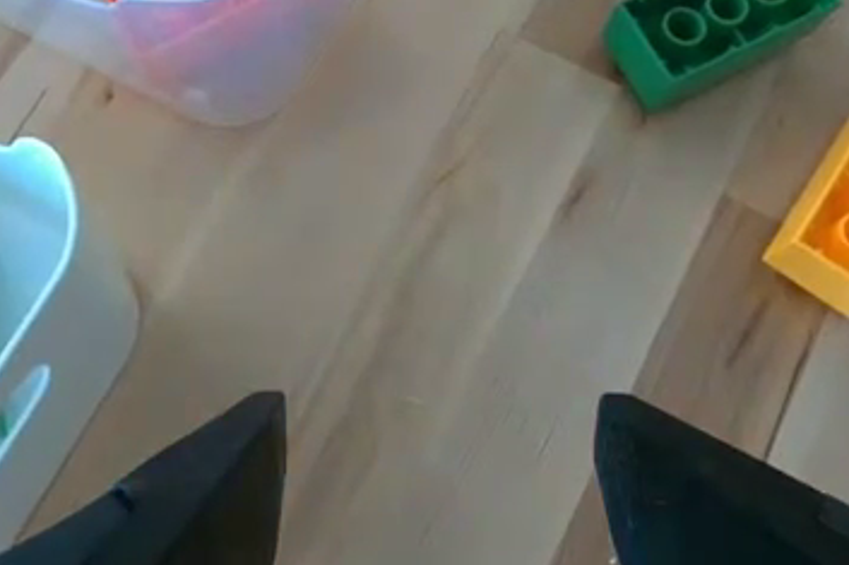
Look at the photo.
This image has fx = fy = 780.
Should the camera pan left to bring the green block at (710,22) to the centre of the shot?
no

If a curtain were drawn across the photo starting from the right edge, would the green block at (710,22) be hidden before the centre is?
yes

